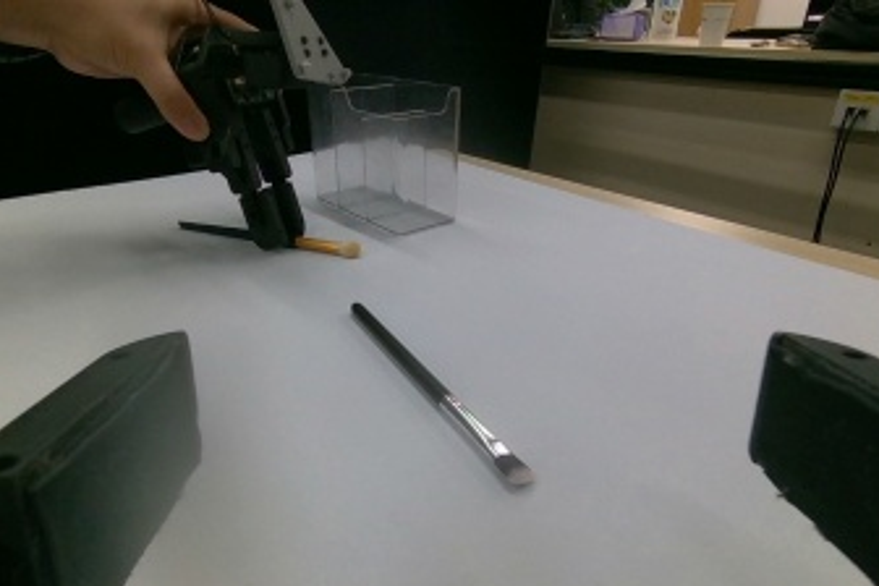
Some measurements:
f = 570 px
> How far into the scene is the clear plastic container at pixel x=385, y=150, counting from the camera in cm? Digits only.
39.8
